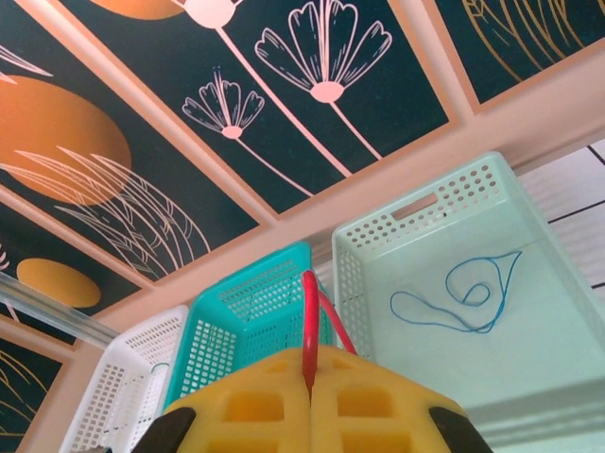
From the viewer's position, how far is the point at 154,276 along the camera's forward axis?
791 mm

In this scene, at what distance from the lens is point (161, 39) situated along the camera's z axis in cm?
45.6

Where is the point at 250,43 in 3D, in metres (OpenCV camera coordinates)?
(-0.063, -0.230, 0.457)

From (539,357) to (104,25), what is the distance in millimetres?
616

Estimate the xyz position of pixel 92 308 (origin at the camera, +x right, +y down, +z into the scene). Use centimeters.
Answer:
(-50.4, 18.7, 88.9)

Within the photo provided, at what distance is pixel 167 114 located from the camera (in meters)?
0.528

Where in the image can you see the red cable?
(309, 321)

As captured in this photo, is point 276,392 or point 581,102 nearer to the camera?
point 276,392

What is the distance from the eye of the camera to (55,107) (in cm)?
52.6

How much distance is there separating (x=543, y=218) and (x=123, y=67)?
533 millimetres

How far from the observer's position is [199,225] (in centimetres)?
67.9

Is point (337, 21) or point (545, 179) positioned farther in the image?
point (545, 179)

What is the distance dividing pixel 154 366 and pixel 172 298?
147 millimetres

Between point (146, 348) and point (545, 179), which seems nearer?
point (545, 179)

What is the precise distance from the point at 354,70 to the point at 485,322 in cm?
34.7

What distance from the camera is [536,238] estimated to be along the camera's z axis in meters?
0.445

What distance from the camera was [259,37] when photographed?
45.1 cm

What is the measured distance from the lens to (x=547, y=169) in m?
0.505
